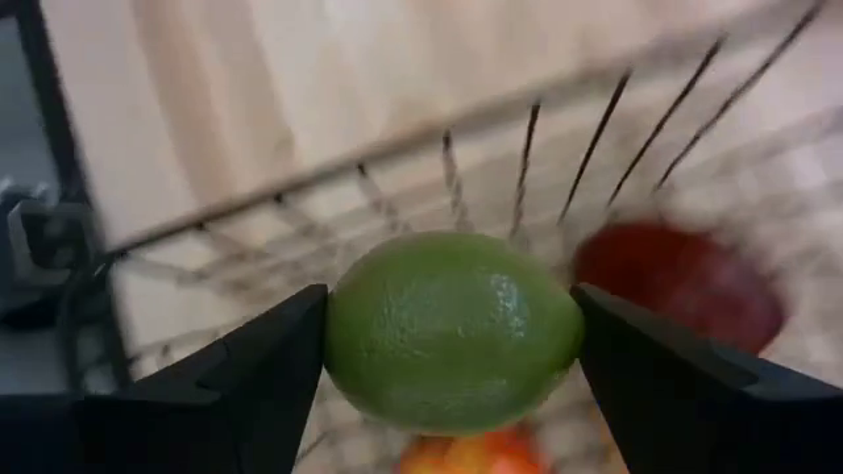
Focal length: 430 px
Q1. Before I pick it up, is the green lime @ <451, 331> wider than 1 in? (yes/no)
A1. Yes.

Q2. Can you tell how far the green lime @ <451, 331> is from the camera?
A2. 85 mm.

